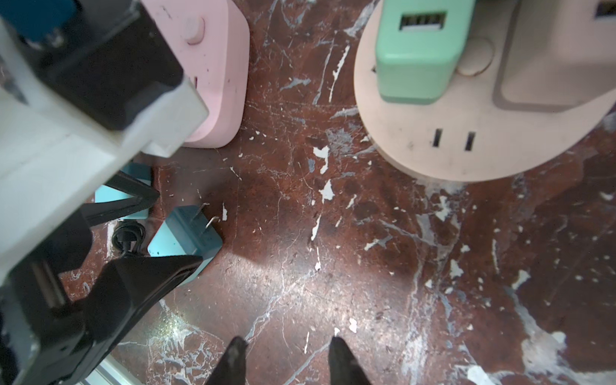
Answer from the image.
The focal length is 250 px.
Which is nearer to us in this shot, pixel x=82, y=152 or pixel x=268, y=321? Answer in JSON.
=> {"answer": "pixel x=82, y=152"}
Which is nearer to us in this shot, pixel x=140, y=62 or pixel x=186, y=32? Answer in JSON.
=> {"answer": "pixel x=140, y=62"}
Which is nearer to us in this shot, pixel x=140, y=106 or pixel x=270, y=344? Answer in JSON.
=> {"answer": "pixel x=140, y=106"}
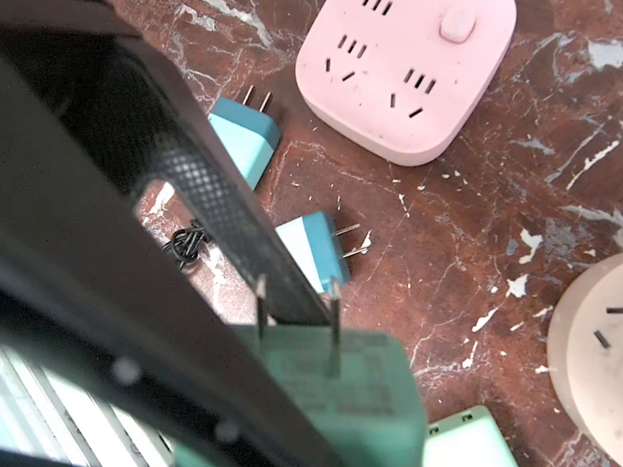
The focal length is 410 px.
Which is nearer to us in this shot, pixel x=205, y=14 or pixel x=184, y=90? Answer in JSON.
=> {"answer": "pixel x=184, y=90"}
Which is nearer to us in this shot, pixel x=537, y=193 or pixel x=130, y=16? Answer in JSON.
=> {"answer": "pixel x=537, y=193"}
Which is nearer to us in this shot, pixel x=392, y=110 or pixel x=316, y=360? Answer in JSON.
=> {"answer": "pixel x=316, y=360"}
